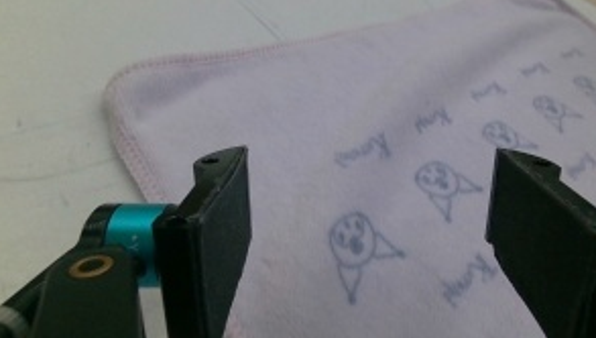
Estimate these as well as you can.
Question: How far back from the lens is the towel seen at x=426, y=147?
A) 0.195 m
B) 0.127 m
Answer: A) 0.195 m

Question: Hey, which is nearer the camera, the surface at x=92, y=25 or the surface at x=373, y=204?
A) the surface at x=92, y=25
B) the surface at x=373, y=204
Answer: B) the surface at x=373, y=204

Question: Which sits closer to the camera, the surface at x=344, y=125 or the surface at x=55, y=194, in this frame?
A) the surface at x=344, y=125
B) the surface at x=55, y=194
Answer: B) the surface at x=55, y=194

